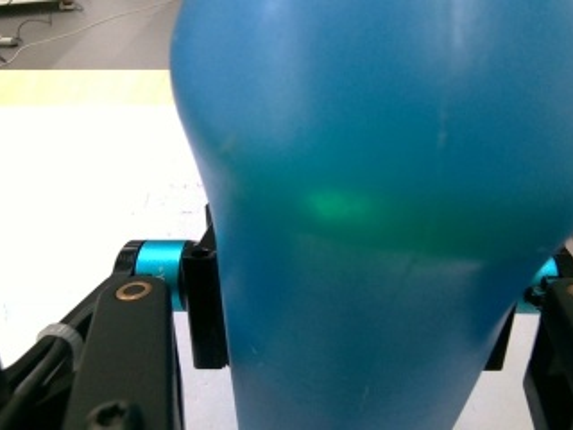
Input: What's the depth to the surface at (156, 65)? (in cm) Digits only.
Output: 193.8
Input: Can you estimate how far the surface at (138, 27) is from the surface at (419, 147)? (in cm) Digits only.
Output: 266.3
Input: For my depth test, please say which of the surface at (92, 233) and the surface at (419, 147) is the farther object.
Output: surface at (92, 233)
